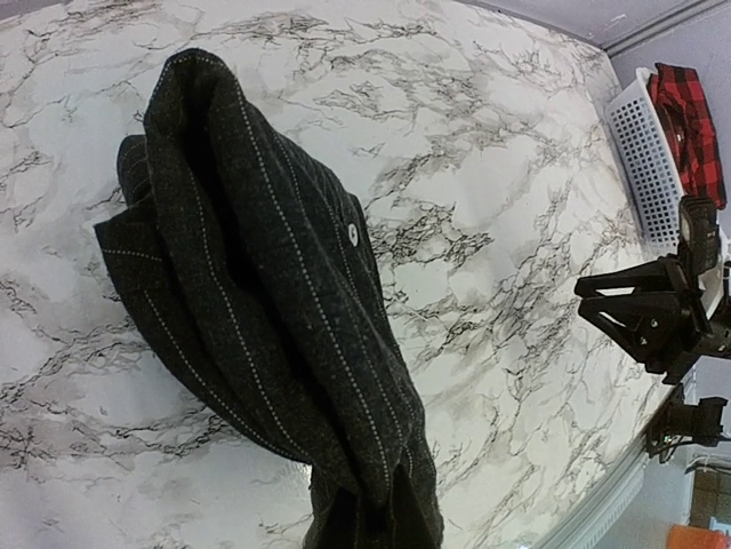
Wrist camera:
Given the spot at pixel (486, 331) and the spot at pixel (589, 183), the farther one from the lens is the spot at pixel (589, 183).
The z-distance from the camera to the spot at pixel (563, 198) is 45.4 cm.
From the viewpoint of this photo, the spot at pixel (380, 503) is 7.4 cm away.
The spot at pixel (110, 365) has a depth from the camera of 21.9 cm.
